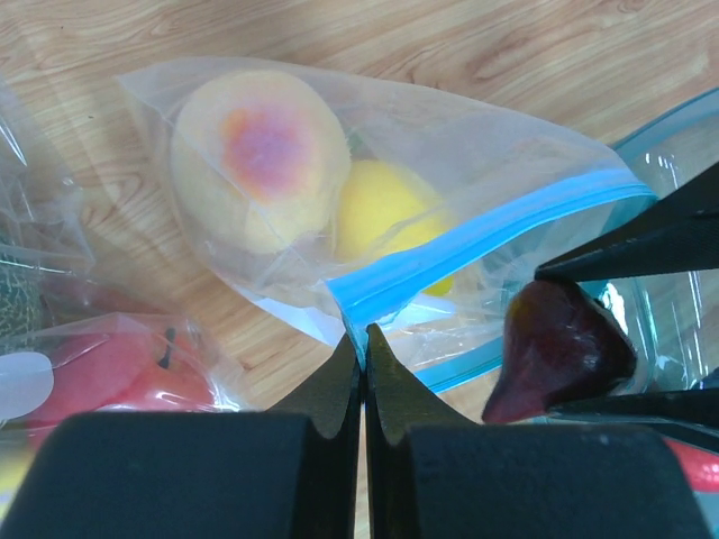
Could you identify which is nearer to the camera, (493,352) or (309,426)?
(309,426)

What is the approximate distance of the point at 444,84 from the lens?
274 millimetres

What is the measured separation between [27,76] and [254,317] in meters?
0.164

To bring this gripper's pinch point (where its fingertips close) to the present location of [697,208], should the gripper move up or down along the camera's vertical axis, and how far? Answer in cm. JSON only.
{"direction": "up", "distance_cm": 4.0}

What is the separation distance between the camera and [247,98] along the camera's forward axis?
23.4 centimetres

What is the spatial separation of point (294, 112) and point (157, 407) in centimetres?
16.3

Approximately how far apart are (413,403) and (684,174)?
387 millimetres

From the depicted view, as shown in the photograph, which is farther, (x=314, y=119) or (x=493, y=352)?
(x=314, y=119)

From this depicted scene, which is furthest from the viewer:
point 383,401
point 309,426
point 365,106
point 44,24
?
point 365,106

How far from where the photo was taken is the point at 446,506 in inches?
1.14

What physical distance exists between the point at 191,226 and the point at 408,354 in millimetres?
140

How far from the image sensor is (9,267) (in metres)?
0.163

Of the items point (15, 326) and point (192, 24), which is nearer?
point (15, 326)

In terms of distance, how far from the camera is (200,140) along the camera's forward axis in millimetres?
228

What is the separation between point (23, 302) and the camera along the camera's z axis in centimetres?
16.5

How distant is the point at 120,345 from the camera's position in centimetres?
18.0

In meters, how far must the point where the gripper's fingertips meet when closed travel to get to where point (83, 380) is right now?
0.110

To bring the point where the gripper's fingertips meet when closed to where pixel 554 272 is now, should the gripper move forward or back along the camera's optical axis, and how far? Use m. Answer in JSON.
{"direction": "forward", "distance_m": 0.020}

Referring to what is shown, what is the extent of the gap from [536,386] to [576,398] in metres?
0.014

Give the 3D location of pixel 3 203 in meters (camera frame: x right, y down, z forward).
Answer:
(-0.170, -0.032, 0.203)

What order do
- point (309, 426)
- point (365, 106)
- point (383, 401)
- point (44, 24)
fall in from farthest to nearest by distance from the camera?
point (365, 106) → point (44, 24) → point (383, 401) → point (309, 426)

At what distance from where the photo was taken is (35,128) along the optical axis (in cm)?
21.0

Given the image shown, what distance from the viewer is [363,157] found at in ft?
0.841

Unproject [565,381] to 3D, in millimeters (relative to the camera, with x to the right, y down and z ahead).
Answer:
(70, 38, 153)

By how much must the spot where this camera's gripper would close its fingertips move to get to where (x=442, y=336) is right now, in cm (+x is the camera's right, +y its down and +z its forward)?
(3.4, 0.7, 4.3)

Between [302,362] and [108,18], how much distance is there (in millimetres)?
214

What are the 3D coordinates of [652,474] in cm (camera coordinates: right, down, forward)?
(2.0, 1.4, 3.0)
